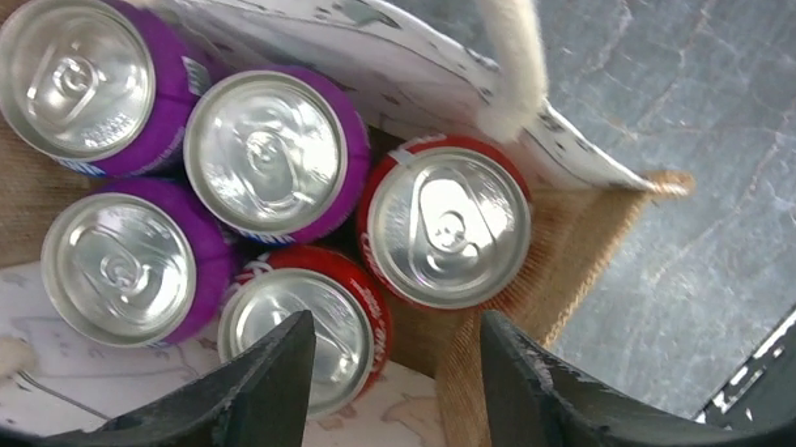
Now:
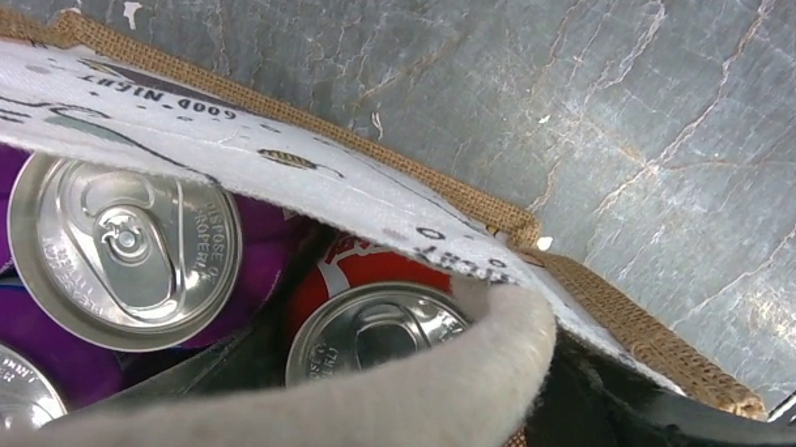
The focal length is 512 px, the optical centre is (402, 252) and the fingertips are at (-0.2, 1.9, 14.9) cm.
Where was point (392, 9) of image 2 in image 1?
[423, 16]
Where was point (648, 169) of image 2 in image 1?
[629, 135]
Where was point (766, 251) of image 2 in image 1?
[733, 202]
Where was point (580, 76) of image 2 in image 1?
[570, 63]
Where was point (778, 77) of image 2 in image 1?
[723, 61]
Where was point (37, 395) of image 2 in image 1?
[171, 250]
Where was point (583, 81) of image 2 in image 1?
[572, 67]
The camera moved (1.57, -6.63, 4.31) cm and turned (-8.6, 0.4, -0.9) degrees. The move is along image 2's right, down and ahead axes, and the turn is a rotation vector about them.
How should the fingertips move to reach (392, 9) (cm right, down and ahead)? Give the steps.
In image 1: (423, 16)
Lens distortion: small
With the camera's turn undone = (423, 16) rotated by (8.6, -0.4, 0.9) degrees = (426, -84)
Shift in y = -84 - 9 = -93 px
Pixels from centre = -84 - 252 = -336 px
Depth = (focal length * move down - pixels from centre * move ahead) / shift = (512 * (-6.63) - (-336) * 4.31) / (-93) = (-3394.56 - (-1448.16)) / (-93) = -1946.4 / (-93) = 20.9 cm
Right of the camera = (x - centre x) * depth / focal length = (392 - 402) * 20.9 / 512 = -0.4 cm
Down from the camera = (y - centre y) * depth / focal length = (9 - 252) * 20.9 / 512 = -9.9 cm
Offset = (right, down, depth) - fingertips = (-0.4, -9.9, 20.9) - (-0.2, 1.9, 14.9) = (-0.2, -11.8, 6.0) cm
If I closed now, would that point be between the fingertips? no
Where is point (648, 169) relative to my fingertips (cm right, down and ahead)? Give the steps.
In image 1: (629, 135)
Lens distortion: small
With the camera's turn undone = (629, 135) rotated by (8.6, -0.4, 0.9) degrees = (638, 55)
Shift in y = 55 - 169 = -114 px
Pixels from centre = 55 - 252 = -197 px
Depth = (focal length * move down - pixels from centre * move ahead) / shift = (512 * (-6.63) - (-197) * 4.31) / (-114) = (-3394.56 - (-849.07)) / (-114) = -2545.49 / (-114) = 22.3 cm
Right of the camera = (x - centre x) * depth / focal length = (648 - 402) * 22.3 / 512 = 10.7 cm
Down from the camera = (y - centre y) * depth / focal length = (169 - 252) * 22.3 / 512 = -3.6 cm
Offset = (right, down, depth) - fingertips = (10.7, -3.6, 22.3) - (-0.2, 1.9, 14.9) = (10.9, -5.5, 7.4) cm
If I closed now, would that point be between the fingertips? no
